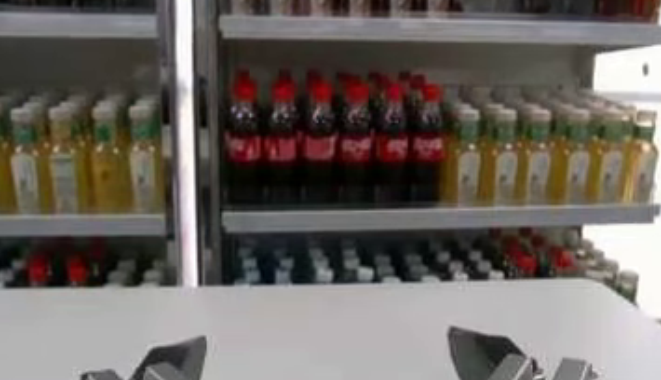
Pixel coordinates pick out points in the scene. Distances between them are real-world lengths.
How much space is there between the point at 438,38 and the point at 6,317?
880 millimetres

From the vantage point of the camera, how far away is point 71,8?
1119mm

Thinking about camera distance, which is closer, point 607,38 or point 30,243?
point 607,38

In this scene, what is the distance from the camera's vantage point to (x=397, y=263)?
1.38 m

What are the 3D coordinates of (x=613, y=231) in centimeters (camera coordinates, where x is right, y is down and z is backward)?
(83.5, 12.5, -183.5)

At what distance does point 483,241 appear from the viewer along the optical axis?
1.46 m

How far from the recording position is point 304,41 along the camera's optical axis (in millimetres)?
1443

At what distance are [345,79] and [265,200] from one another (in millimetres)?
336

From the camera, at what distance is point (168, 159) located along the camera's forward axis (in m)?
1.04

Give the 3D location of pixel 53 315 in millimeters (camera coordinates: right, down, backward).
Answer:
(-259, 117, -564)

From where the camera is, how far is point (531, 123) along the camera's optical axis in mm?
1216

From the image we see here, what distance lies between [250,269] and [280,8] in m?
0.53

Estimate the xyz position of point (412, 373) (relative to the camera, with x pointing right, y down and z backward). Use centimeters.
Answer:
(6.5, 14.7, -49.1)

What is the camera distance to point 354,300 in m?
0.62

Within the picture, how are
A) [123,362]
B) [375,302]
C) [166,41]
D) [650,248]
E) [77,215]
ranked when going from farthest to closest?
[650,248], [77,215], [166,41], [375,302], [123,362]

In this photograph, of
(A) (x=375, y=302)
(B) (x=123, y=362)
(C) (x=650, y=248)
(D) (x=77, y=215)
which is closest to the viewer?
(B) (x=123, y=362)

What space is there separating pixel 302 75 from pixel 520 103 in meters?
0.50

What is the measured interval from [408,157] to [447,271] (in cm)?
27.2

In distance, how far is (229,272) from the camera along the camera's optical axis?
131.3 centimetres

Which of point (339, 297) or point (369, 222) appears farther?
point (369, 222)

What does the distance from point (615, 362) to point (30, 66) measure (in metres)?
1.34

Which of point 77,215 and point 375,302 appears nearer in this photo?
point 375,302

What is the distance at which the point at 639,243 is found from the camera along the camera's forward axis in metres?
1.86
